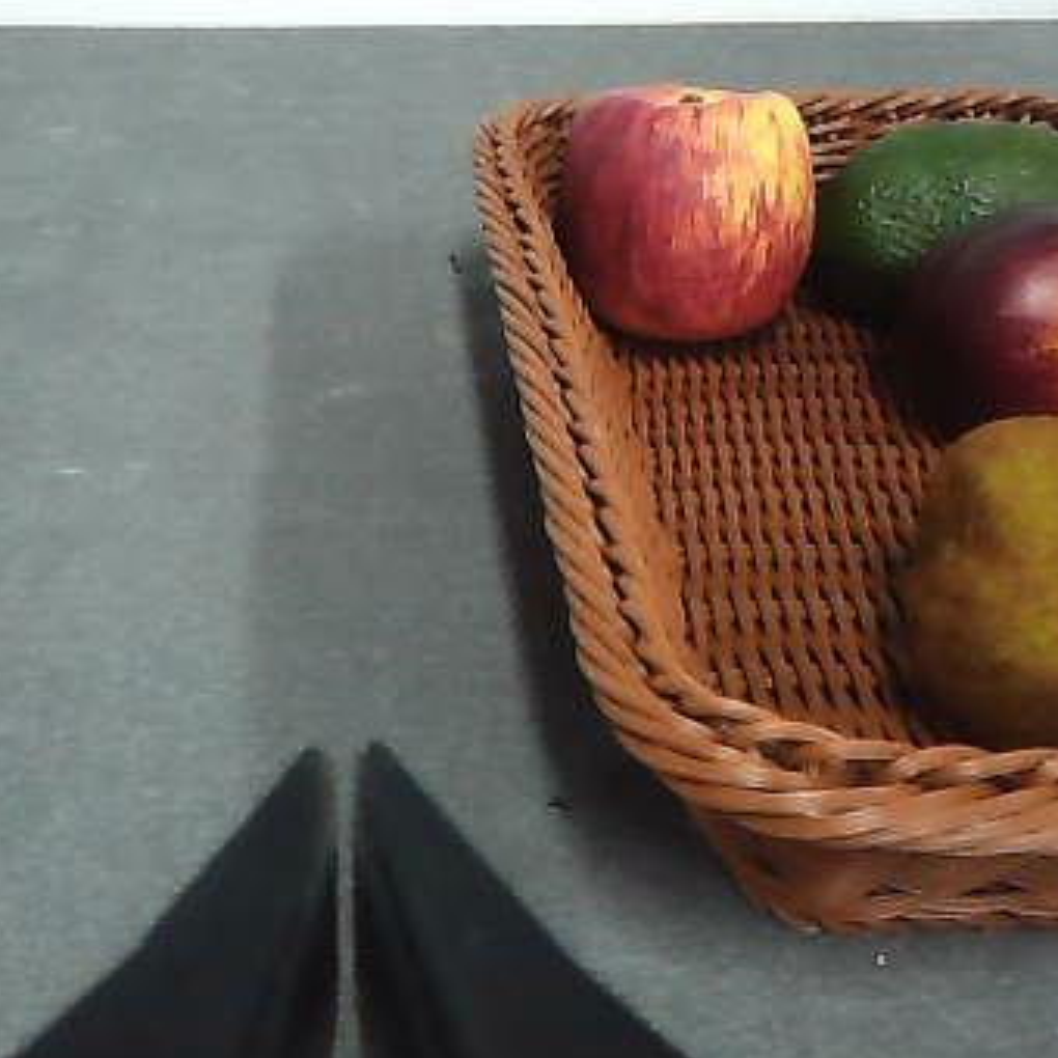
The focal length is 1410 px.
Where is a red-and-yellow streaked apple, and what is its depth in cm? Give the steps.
Position in the image: (686, 197)
Edges: (686, 85), (686, 340)
Size in the image = 340 - 85 = 255 px
Physical size ≈ 6.8 cm
Depth = focal length · physical size / size in the image = 1410 · 6.8 / 255 = 37.6 cm
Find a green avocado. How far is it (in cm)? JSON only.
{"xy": [922, 182], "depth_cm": 38.8}
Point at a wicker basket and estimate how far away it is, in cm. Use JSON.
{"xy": [729, 486], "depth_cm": 34.8}
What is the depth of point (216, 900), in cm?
9.4
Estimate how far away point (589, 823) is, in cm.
27.2
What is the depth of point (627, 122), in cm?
38.1
